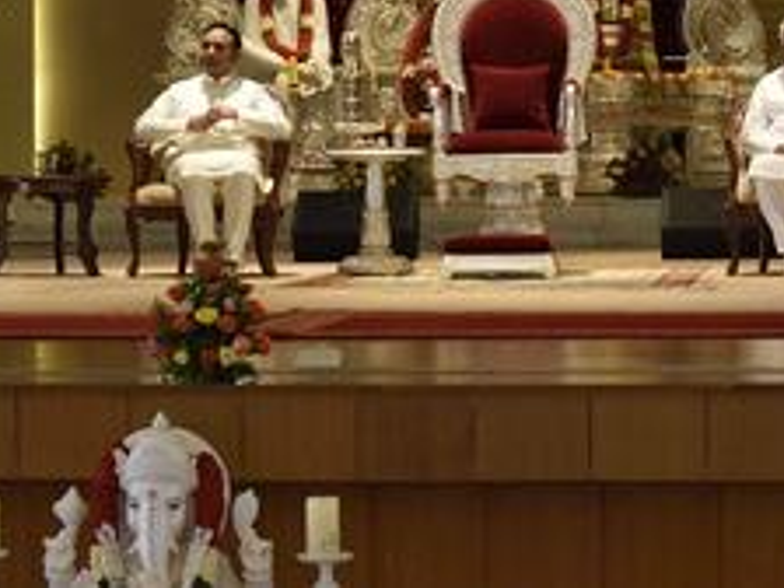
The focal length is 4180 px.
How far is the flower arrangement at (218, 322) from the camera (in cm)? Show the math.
Edges: (210, 242), (210, 385)
True span ≈ 34.8 cm
Apparent span = 385 - 242 = 143 px
Depth = focal length * true span / apparent span = 4180 * 34.8 / 143 = 1017.2 cm
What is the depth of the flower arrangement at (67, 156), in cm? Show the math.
Edges: (37, 165), (105, 171)
True span ≈ 31.5 cm
Apparent span = sqrt((105 - 37)^2 + (171 - 165)^2) = 68 px
Depth = focal length * true span / apparent span = 4180 * 31.5 / 68 = 1936.3 cm
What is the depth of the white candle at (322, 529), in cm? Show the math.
Edges: (322, 495), (323, 556)
True span ≈ 13.2 cm
Apparent span = sqrt((323 - 322)^2 + (556 - 495)^2) = 61 px
Depth = focal length * true span / apparent span = 4180 * 13.2 / 61 = 904.5 cm
